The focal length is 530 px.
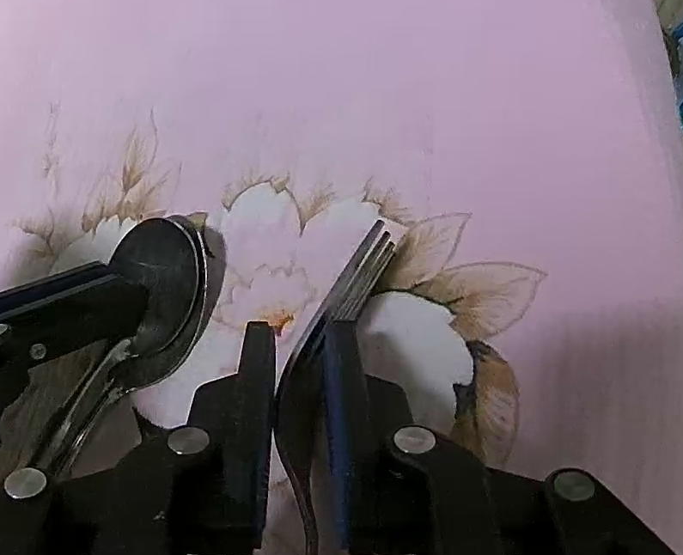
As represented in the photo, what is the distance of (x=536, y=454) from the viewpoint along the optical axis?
0.368 feet

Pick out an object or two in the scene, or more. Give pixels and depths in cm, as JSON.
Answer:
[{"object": "steel fork", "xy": [364, 266], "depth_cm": 14.0}, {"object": "spoon", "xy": [170, 285], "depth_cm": 16.1}]

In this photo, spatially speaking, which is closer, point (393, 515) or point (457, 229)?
point (393, 515)

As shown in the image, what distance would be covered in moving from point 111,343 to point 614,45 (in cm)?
18.5

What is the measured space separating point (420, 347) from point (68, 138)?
0.625ft

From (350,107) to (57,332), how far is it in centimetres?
11.7

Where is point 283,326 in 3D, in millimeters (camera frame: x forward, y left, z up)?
(148, 16, -14)

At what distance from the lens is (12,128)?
0.781ft

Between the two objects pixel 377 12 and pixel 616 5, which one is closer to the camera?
pixel 616 5

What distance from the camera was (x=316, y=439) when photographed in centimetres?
13.0

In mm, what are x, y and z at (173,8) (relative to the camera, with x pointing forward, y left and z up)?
(217, 79, 126)

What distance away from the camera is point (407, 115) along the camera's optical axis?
6.23 inches

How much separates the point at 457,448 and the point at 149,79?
20.1 cm

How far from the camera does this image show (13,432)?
0.530 ft

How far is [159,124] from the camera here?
200 millimetres

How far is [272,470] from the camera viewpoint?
13.0 cm

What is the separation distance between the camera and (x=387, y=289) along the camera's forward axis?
5.57 inches

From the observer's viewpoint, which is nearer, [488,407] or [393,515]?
[393,515]
